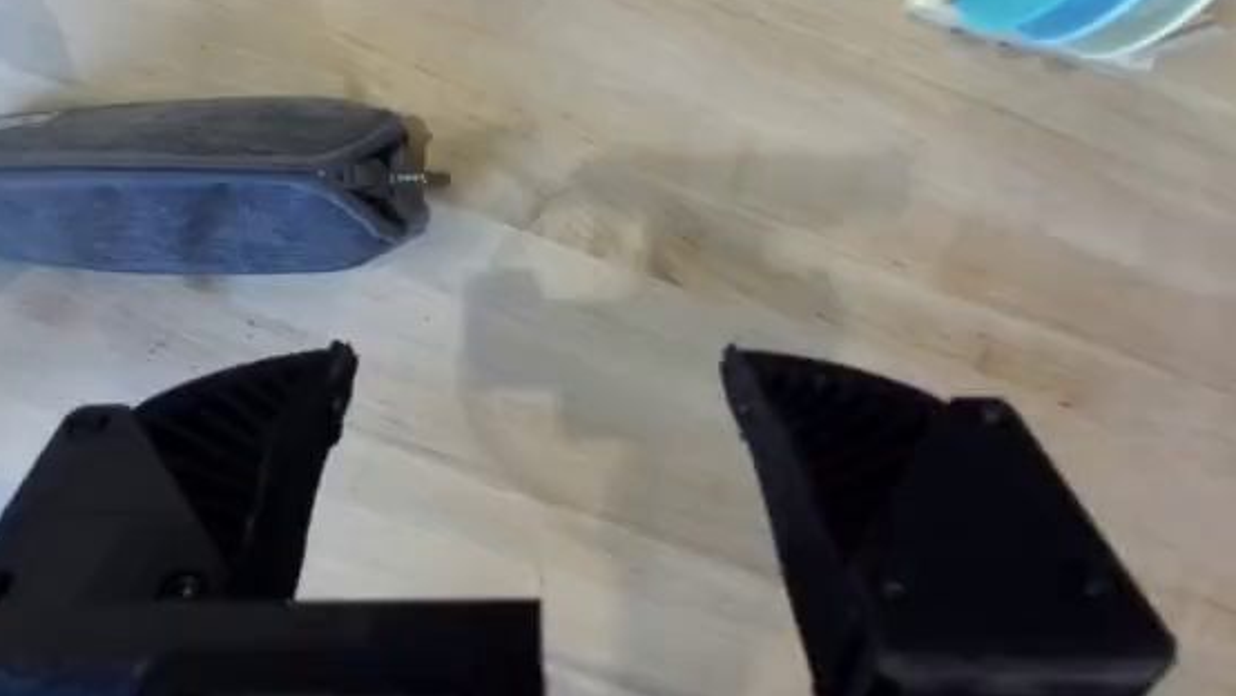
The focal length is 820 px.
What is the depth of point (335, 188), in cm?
35.7
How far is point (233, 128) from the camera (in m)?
0.38
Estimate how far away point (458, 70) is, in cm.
43.6
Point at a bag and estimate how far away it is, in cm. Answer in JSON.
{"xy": [143, 181], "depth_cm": 34.9}
